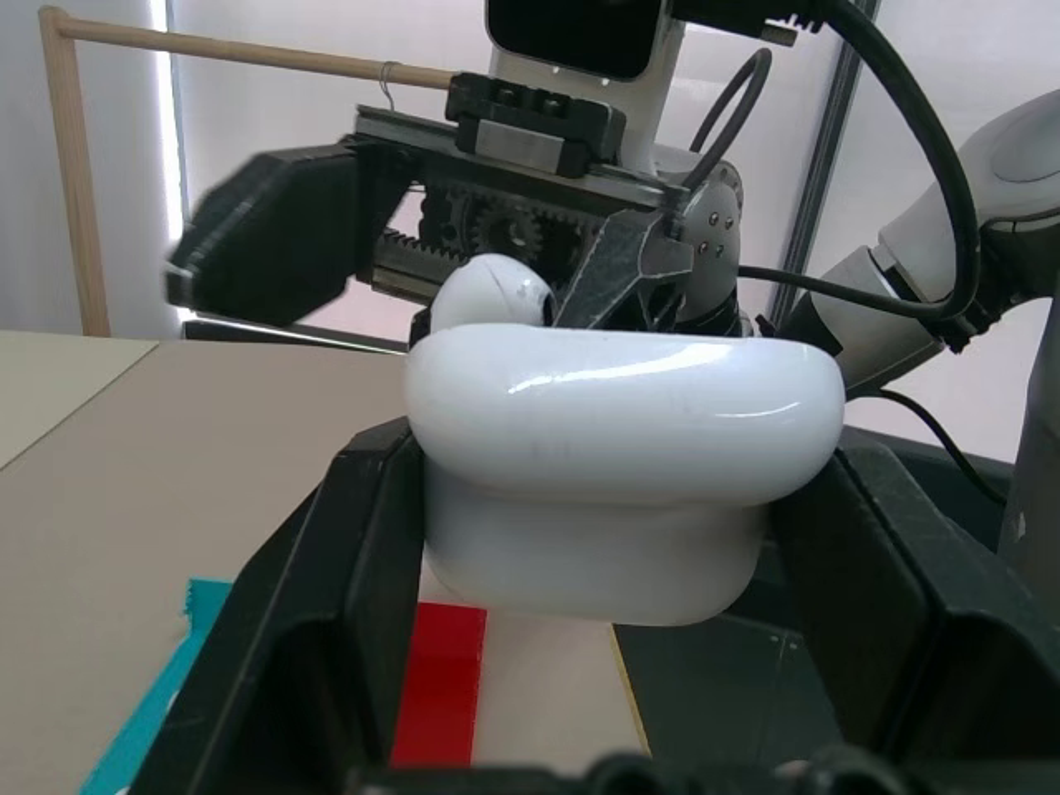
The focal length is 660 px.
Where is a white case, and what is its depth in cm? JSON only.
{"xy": [616, 474], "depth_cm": 7.5}
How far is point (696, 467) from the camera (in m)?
0.07
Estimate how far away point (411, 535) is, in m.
0.09
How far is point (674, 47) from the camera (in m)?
0.16
